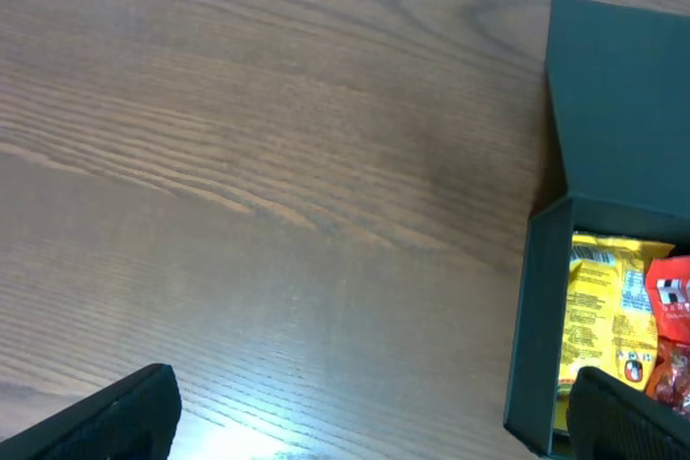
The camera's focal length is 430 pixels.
Q1. Must the jaws be moved left so they line up with the yellow packet?
A1. Nope

Q2. In this picture, the box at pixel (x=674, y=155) is left of the gripper or right?
A2. Right

Q3. Distance from the jaw tips to the yellow packet along the approach axis in centimeters?
A3. 19 cm

